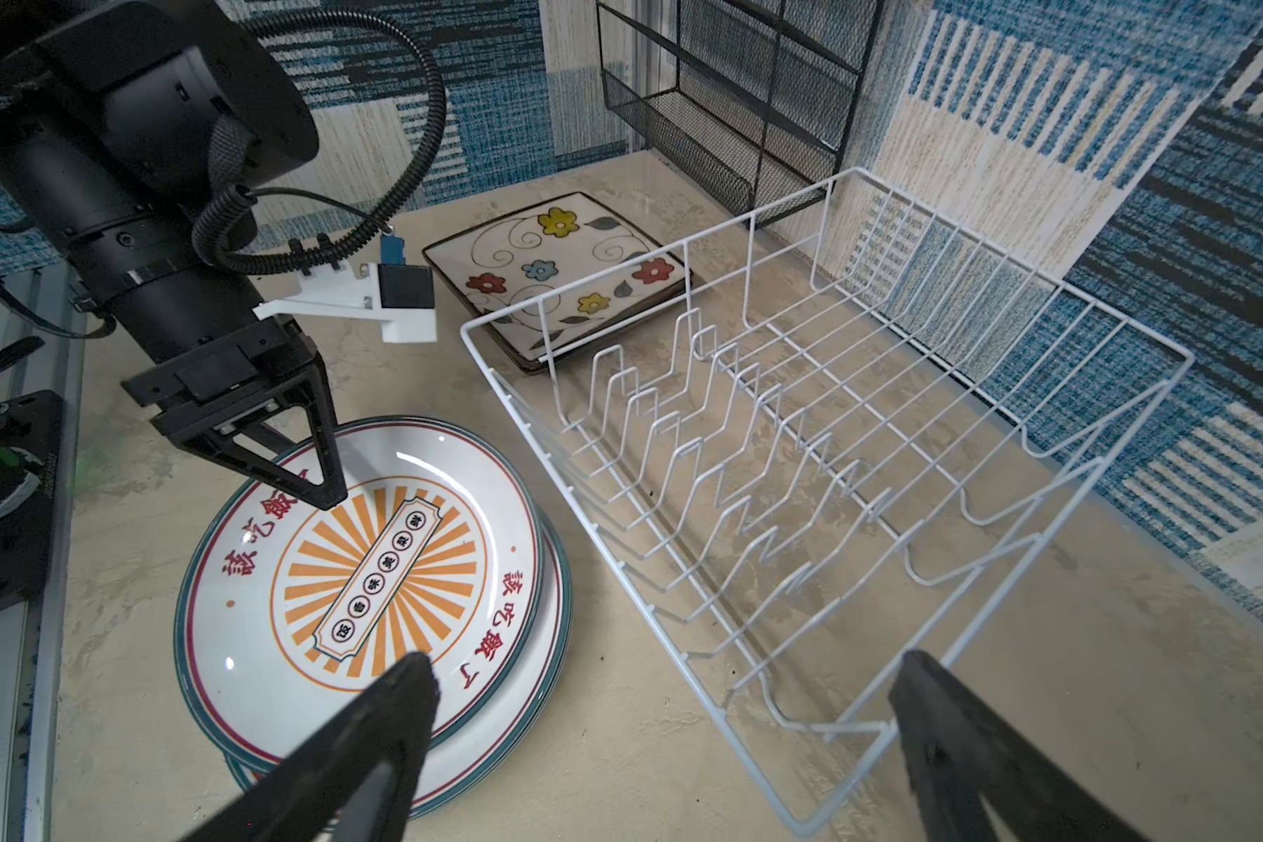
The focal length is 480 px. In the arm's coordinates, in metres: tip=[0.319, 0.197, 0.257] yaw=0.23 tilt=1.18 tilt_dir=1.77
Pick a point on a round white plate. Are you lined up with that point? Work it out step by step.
Round white plate: pixel (316, 591)
Going straight down, the gripper lands at: (631, 798)
Offset right in the picture ≈ -0.209 m
Offset up in the picture ≈ 0.099 m
Picture right, in the arm's axes = (cos(yaw), sin(yaw)) = (cos(0.23), sin(0.23)) = (0.974, 0.228)
Picture up, in the arm's axes = (-sin(yaw), cos(yaw)) = (-0.228, 0.974)
Move = offset right × picture right + offset up × picture up = -0.209 × (0.974, 0.228) + 0.099 × (-0.228, 0.974) = (-0.226, 0.049) m
Target = tip + move = (0.319, 0.197) + (-0.226, 0.049) = (0.093, 0.246) m
Distance to move = √((-0.226)² + 0.049²) = 0.231 m
Lined up (within 0.02 m)? 0.231 ≥ 0.02, so no
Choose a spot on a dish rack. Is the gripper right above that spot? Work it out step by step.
Dish rack: pixel (825, 454)
Going straight down, the gripper lands at: (631, 798)
Offset right in the picture ≈ 0.163 m
Offset up in the picture ≈ 0.228 m
Picture right, in the arm's axes = (cos(yaw), sin(yaw)) = (cos(0.23), sin(0.23)) = (0.974, 0.228)
Picture up, in the arm's axes = (-sin(yaw), cos(yaw)) = (-0.228, 0.974)
Move = offset right × picture right + offset up × picture up = 0.163 × (0.974, 0.228) + 0.228 × (-0.228, 0.974) = (0.107, 0.259) m
Target = tip + move = (0.319, 0.197) + (0.107, 0.259) = (0.426, 0.456) m
Distance to move = √(0.107² + 0.259²) = 0.280 m
Lined up (within 0.02 m)? 0.280 ≥ 0.02, so no
